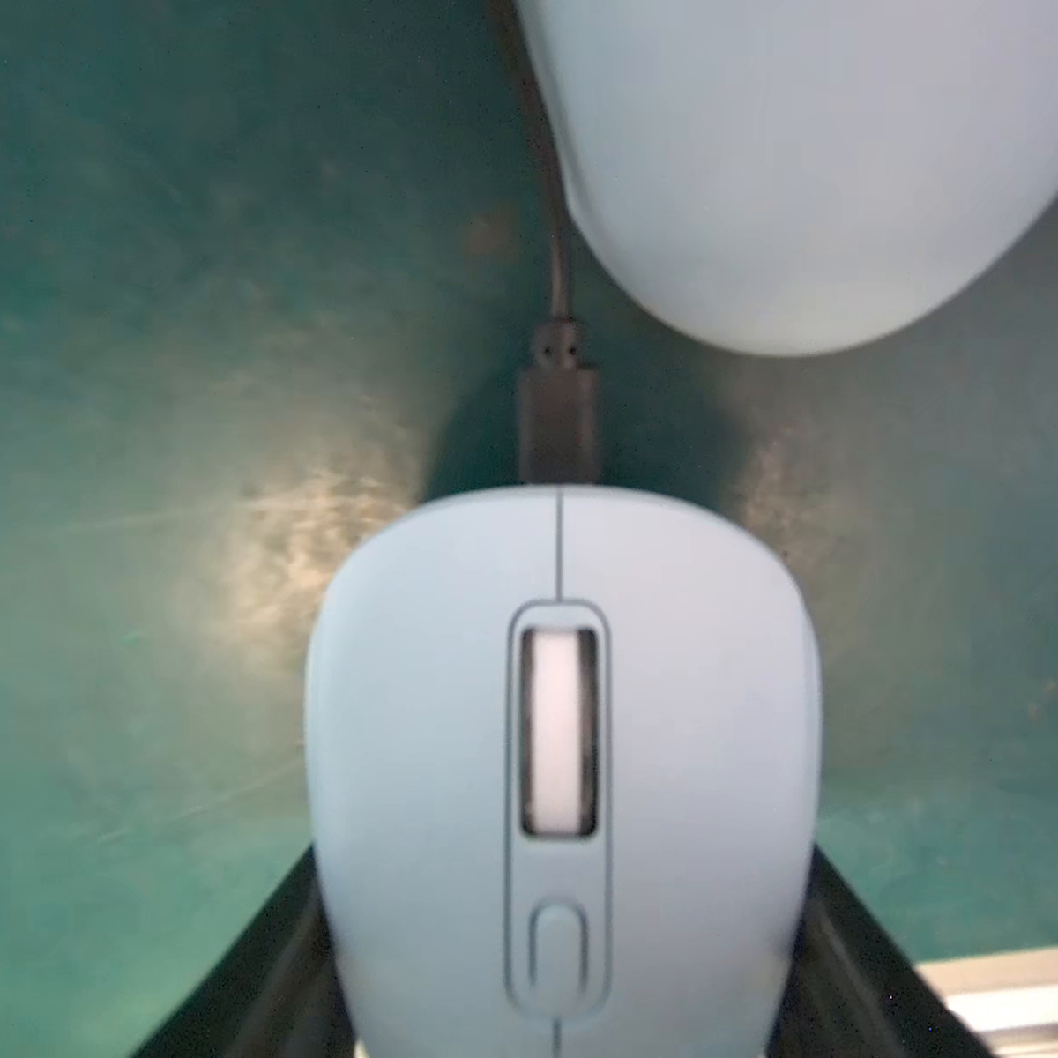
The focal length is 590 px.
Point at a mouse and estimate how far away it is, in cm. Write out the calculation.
Location: (568, 699)
Opposite edges: (307, 771), (818, 771)
Apparent size = 818 - 307 = 511 px
Real size: about 5.9 cm
Distance from the camera = focal length * real size / apparent size = 590 * 5.9 / 511 = 6.8 cm
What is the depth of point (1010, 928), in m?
0.12
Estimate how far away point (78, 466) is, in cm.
8.9
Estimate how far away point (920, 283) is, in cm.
6.5
